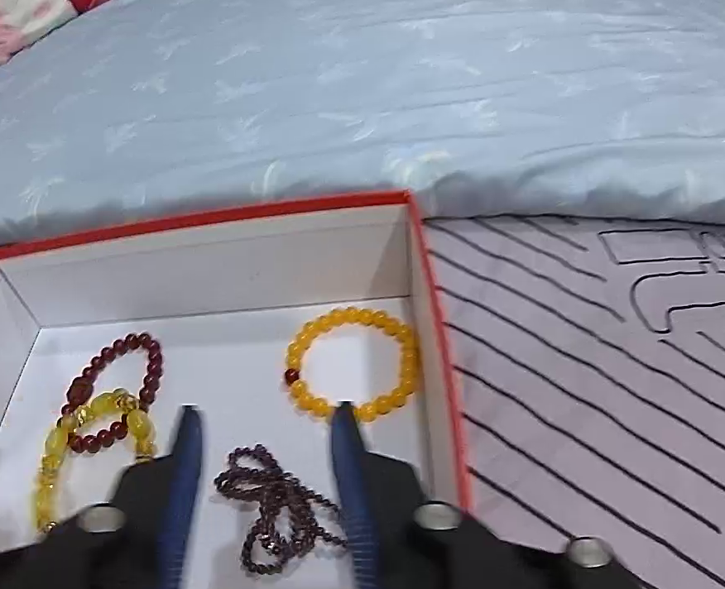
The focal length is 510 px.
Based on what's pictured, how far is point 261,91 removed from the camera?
376mm

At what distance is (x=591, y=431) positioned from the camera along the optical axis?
0.201 metres

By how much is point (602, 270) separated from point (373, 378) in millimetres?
141

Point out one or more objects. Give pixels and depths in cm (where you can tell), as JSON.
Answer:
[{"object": "box", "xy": [444, 369], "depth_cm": 16.0}, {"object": "purple bead strand", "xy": [275, 509]}, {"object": "yellow crystal bracelet", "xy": [55, 438]}]

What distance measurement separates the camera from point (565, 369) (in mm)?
223

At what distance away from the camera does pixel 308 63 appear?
407mm

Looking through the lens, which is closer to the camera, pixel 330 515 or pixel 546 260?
pixel 330 515

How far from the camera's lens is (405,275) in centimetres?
25.1

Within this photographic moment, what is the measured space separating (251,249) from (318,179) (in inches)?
2.78

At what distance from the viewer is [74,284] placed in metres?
0.244

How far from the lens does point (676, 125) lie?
12.28 inches

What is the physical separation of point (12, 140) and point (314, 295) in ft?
1.170

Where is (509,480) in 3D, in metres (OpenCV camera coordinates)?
(0.061, 0.073, 0.191)

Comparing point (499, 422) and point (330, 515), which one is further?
point (499, 422)

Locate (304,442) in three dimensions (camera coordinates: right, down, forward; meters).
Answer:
(-0.023, 0.063, 0.210)

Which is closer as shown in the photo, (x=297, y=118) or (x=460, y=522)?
(x=460, y=522)

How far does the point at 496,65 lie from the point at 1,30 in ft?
2.486

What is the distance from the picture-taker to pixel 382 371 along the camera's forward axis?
0.764 feet
